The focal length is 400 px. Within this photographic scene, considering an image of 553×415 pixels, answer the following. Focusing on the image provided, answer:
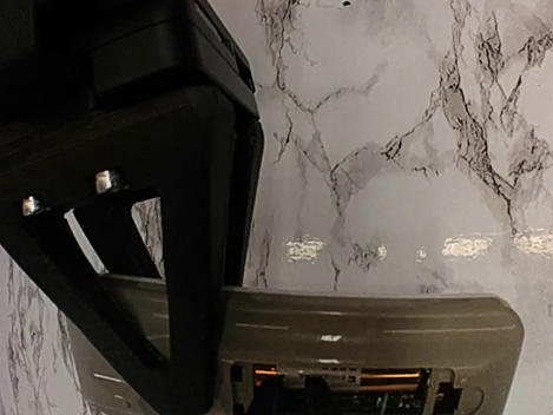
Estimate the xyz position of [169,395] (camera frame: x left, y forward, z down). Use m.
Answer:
(0.027, 0.091, 0.048)

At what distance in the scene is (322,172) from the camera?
23.1 centimetres

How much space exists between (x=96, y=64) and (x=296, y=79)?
20.3 centimetres

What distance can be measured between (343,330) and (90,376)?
3.01 inches

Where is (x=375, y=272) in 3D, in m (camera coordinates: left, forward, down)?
(-0.053, 0.207, 0.035)

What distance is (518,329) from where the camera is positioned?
86 mm

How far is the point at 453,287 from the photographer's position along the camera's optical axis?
0.184m

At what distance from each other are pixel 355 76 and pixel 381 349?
180 millimetres

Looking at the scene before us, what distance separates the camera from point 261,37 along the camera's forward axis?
0.892ft

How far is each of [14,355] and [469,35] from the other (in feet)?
2.000

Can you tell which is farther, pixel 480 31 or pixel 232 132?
pixel 480 31

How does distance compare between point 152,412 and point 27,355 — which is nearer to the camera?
point 152,412

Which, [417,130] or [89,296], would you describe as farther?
[417,130]

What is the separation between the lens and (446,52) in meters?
0.198

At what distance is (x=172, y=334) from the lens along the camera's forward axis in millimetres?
86

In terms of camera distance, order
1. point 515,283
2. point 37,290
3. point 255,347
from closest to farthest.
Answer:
1. point 255,347
2. point 515,283
3. point 37,290

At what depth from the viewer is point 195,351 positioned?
3.41 inches

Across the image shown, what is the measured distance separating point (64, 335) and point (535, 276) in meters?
0.417

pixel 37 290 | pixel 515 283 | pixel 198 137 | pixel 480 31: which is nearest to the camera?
pixel 198 137

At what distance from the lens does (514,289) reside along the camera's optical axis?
167mm

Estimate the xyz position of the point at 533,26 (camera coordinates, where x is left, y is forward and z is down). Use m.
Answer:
(-0.141, 0.171, -0.098)

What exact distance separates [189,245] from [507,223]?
0.531 ft

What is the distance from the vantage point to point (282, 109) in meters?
0.253
